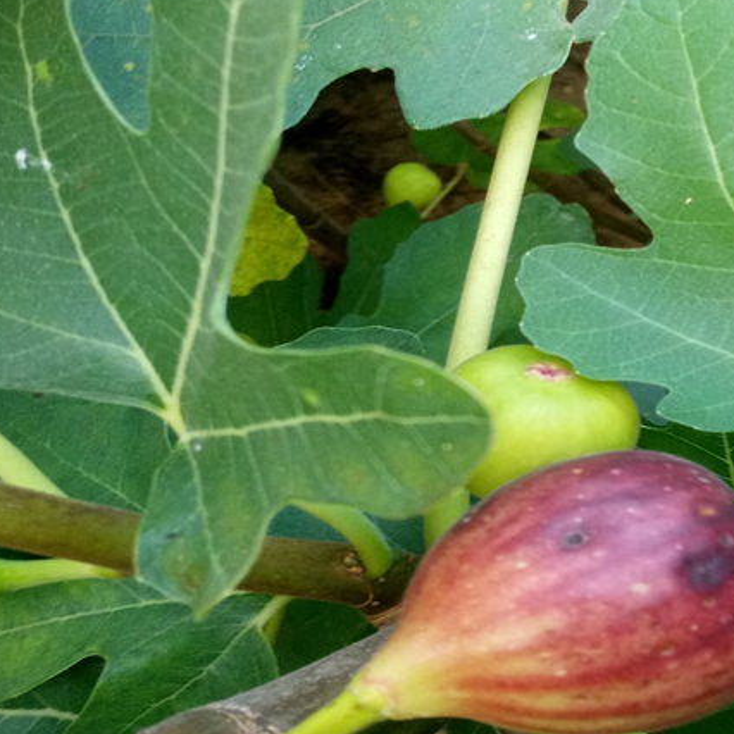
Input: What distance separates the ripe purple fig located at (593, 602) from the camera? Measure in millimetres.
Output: 231
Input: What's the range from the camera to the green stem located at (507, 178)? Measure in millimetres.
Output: 309
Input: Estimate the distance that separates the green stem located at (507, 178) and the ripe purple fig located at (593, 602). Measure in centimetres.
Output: 9.6
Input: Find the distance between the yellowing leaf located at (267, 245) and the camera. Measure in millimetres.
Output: 425
